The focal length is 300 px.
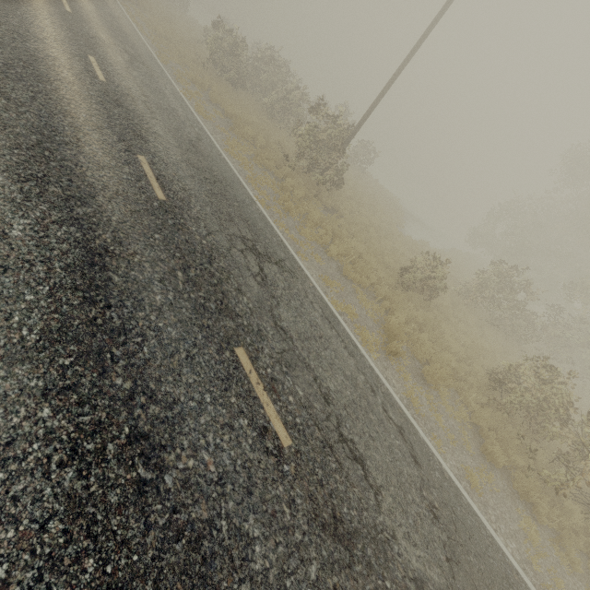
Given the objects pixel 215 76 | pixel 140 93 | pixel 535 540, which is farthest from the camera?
pixel 215 76

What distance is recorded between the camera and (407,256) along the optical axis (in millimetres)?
16781

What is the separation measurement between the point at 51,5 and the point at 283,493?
17449 mm

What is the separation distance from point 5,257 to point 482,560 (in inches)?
353

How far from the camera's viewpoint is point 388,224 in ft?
66.0

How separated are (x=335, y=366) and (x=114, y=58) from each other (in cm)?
1370

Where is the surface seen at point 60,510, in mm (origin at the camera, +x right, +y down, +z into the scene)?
(-2181, 2001, 2742)

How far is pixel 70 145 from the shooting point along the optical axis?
625 cm

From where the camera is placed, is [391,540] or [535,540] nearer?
[391,540]

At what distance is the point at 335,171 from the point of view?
14.6 meters

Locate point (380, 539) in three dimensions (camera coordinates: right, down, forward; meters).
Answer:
(1.24, 3.55, 4.28)

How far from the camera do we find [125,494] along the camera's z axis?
3.06m

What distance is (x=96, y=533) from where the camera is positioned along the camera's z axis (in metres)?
2.77

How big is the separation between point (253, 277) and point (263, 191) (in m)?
5.44

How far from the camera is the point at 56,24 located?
1005 cm

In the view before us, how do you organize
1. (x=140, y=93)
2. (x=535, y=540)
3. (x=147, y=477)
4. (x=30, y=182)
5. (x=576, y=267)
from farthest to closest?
(x=576, y=267), (x=140, y=93), (x=535, y=540), (x=30, y=182), (x=147, y=477)

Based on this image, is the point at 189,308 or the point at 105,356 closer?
the point at 105,356

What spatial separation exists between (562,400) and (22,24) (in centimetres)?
1962

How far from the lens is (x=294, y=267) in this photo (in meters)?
8.40

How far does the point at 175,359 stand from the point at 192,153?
7.64 metres

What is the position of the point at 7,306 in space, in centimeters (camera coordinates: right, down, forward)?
(-352, 14, 362)

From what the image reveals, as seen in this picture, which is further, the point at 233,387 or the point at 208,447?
the point at 233,387

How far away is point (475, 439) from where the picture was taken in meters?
8.17
